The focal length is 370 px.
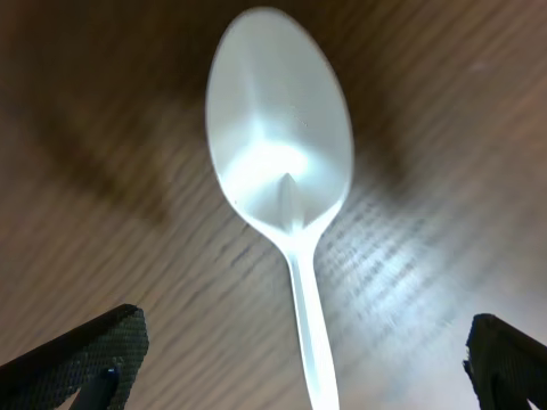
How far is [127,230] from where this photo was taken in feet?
0.391

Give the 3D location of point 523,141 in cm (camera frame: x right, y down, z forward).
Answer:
(7.5, -1.9, 10.4)

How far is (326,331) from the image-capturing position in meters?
0.135

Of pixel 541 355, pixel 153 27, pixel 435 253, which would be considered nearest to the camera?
pixel 541 355

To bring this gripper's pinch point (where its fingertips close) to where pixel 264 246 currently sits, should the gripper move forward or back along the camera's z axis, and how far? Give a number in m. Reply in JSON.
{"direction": "forward", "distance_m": 0.026}

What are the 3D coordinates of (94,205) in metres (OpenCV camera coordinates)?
(-0.054, 0.000, 0.116)

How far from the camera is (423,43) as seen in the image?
9.5cm

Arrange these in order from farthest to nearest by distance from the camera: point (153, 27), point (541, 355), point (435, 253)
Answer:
point (435, 253) → point (153, 27) → point (541, 355)

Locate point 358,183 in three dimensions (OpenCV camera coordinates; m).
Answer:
(0.026, -0.006, 0.111)

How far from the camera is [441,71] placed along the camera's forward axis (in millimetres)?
97

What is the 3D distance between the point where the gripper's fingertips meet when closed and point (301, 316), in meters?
0.036

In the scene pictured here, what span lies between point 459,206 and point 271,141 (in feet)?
0.208

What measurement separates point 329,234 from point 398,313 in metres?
0.043

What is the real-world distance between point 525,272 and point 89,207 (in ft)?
0.481

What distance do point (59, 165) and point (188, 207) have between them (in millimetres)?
38

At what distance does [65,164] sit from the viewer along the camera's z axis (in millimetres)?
111

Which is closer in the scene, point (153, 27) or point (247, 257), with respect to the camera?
point (153, 27)

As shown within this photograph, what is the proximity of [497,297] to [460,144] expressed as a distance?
0.062 meters

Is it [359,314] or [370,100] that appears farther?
[359,314]

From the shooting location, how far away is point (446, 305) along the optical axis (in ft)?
0.424

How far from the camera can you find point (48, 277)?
12.7 centimetres

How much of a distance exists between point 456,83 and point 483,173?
0.098 feet

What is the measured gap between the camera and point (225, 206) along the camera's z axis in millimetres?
115

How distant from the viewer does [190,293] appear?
12.9 cm

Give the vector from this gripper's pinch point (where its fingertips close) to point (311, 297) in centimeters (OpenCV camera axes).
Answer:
(0.6, -0.2, 3.3)

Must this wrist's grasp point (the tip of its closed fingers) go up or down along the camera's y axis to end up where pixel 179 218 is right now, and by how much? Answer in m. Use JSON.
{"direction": "up", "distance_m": 0.030}

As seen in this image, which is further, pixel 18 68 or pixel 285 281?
pixel 285 281
